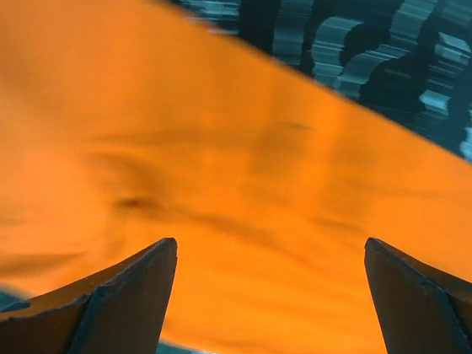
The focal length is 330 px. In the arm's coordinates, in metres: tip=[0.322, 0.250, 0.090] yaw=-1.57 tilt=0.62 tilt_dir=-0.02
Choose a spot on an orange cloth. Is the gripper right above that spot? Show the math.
Orange cloth: at (150, 129)
Going straight down, the gripper lands at: (268, 206)
Offset right in the image ≈ -0.073 m
Offset up in the image ≈ 0.050 m
Image right, in the arm's axes = (cos(yaw), sin(yaw)) = (cos(-1.57), sin(-1.57)) = (0.001, -1.000)
Image up, in the arm's axes = (-sin(yaw), cos(yaw)) = (1.000, 0.001)
Move = offset right × image right + offset up × image up = -0.073 × (0.001, -1.000) + 0.050 × (1.000, 0.001) = (0.050, 0.073) m
Goal = tip + move = (0.322, 0.250) + (0.050, 0.073) = (0.372, 0.323) m
Distance to move = √(0.050² + 0.073²) = 0.088 m
Lined up (within 0.02 m)? 0.088 ≥ 0.02, so no
